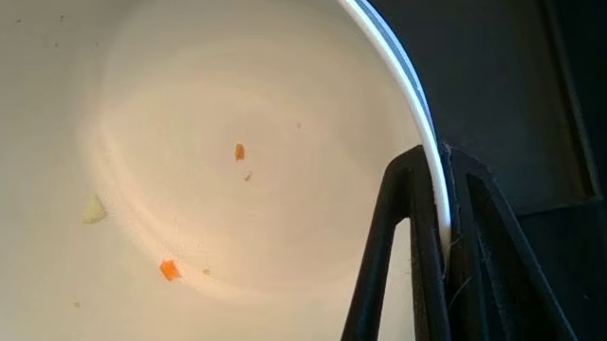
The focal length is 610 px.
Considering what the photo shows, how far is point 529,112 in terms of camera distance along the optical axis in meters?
0.421

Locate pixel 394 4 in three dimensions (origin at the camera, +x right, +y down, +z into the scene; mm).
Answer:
(66, -119, 438)

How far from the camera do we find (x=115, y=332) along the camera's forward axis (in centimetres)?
16.4

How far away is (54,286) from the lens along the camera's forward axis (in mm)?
163

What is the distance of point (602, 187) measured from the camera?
41.7 cm

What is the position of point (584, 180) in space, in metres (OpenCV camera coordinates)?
(0.199, 0.007, 0.410)

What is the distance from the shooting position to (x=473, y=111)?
1.383 ft

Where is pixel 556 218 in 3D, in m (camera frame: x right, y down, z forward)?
(0.178, 0.034, 0.412)

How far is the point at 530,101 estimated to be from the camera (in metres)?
0.423

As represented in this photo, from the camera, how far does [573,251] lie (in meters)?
0.407

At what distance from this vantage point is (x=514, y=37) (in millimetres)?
433

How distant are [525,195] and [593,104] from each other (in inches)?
3.64

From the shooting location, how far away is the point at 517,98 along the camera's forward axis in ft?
1.389
